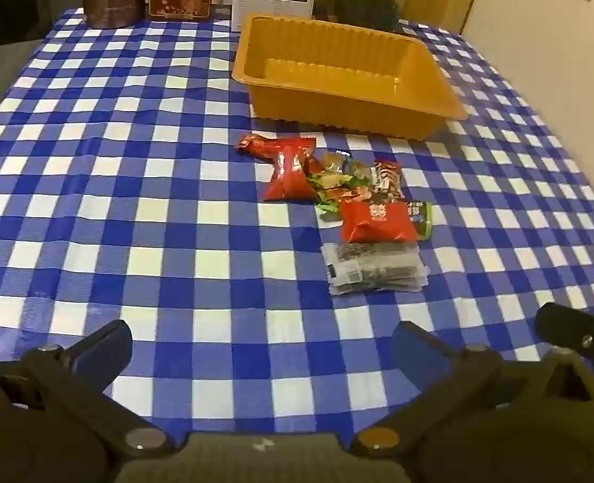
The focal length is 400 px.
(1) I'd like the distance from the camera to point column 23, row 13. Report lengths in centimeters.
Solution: Looks like 62.0 cm.
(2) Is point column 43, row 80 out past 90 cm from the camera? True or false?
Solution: False.
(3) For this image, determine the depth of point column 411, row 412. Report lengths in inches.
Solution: 2.6 in or so.
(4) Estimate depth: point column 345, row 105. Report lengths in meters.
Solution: Depth: 0.424 m.
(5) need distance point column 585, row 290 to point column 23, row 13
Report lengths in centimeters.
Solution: Close to 112.7 cm.
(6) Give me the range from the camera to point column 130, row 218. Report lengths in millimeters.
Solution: The camera is 332 mm from point column 130, row 218.
